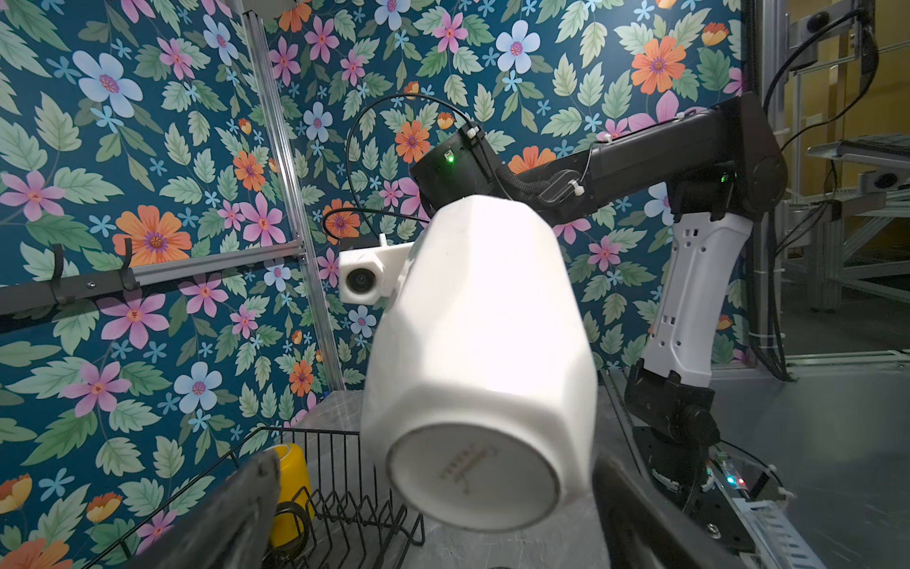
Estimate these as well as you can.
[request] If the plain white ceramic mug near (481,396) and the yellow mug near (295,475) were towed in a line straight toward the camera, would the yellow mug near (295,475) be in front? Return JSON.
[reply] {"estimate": "no"}
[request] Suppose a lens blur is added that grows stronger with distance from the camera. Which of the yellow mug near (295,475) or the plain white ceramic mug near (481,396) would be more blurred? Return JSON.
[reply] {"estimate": "the yellow mug"}
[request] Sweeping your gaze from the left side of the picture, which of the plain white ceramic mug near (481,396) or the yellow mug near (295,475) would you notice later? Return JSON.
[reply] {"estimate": "the plain white ceramic mug"}
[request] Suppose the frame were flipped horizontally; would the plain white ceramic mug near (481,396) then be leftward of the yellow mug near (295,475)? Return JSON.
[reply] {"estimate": "yes"}
